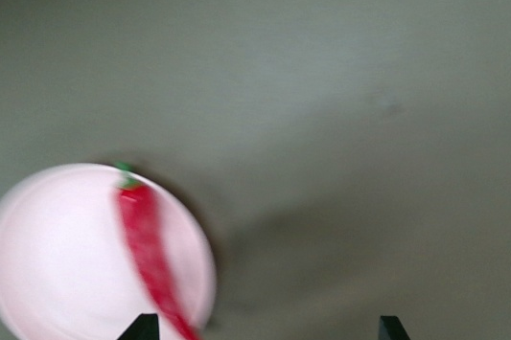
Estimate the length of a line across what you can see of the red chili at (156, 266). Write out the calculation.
Physical size ≈ 14.5 cm
Endpoints: (128, 178), (177, 331)
Apparent size = √((177 - 128)² + (331 - 178)²) = 161 px
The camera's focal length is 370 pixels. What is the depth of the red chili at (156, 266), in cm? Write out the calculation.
Distance from the camera = focal length × physical size / apparent size = 370 × 14.5 / 161 = 33.3 cm
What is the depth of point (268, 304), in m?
0.364
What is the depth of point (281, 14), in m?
0.317
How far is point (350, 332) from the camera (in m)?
0.370
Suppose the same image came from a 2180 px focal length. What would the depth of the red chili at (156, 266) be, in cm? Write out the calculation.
Distance from the camera = focal length × physical size / apparent size = 2180 × 14.5 / 161 = 196.3 cm
